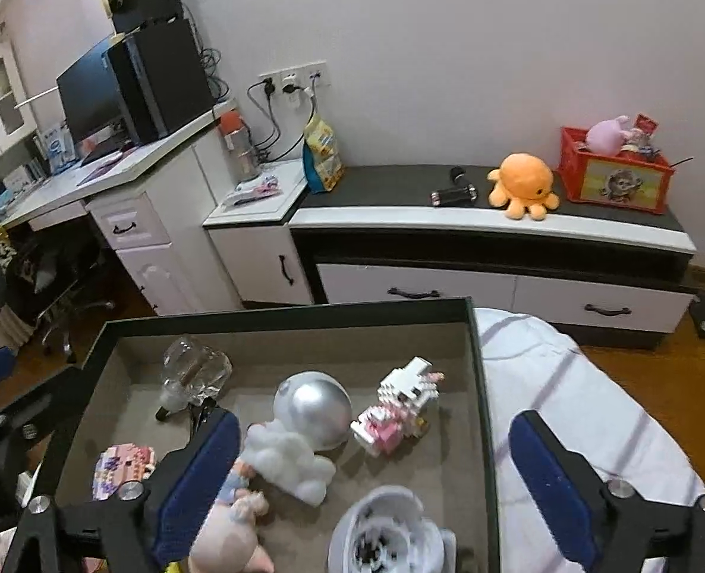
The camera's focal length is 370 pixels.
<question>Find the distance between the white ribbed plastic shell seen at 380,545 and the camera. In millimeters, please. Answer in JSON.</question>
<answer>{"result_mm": 134}</answer>
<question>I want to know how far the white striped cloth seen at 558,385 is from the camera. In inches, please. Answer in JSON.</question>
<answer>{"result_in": 8.0}</answer>
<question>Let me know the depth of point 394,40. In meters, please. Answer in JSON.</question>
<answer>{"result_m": 0.925}</answer>
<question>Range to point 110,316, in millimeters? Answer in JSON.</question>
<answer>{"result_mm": 1587}</answer>
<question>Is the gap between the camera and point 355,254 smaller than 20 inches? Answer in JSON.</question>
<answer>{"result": false}</answer>
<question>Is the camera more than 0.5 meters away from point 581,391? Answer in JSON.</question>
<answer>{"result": false}</answer>
